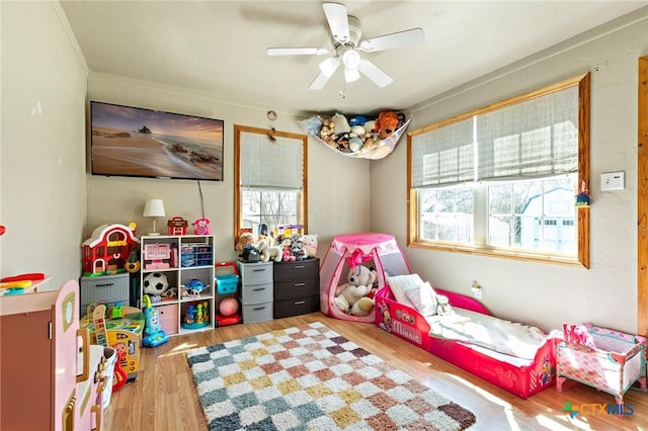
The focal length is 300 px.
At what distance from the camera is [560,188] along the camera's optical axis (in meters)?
2.53

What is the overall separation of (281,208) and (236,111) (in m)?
1.33

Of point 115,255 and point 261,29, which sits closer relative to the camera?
point 261,29

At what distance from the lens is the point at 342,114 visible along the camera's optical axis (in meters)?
4.11

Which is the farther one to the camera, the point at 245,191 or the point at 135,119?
the point at 245,191

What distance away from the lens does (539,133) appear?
257 cm

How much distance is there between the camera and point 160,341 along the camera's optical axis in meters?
2.79

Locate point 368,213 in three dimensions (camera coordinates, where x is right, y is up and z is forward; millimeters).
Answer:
(687, 24, 4621)

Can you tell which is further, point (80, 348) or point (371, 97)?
point (371, 97)

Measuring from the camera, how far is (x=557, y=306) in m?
2.45

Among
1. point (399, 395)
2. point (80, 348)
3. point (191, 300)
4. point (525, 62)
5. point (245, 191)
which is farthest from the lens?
point (245, 191)

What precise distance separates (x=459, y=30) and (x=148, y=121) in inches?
117

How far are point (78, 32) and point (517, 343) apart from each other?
4.14m

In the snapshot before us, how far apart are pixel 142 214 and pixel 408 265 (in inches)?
124

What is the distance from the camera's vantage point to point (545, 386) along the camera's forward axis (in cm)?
206

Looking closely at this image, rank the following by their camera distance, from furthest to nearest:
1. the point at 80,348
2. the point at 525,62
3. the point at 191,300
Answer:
the point at 191,300
the point at 525,62
the point at 80,348

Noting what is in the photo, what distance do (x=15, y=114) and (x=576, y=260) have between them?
3717 millimetres

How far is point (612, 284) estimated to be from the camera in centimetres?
215

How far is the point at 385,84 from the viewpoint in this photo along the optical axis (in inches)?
99.3

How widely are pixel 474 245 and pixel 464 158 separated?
940 millimetres

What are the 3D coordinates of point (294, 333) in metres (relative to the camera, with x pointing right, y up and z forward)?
(-0.30, -1.19, 3.00)

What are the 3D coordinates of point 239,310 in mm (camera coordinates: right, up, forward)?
(-984, -1102, 3451)

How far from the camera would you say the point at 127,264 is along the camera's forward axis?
2.82 meters
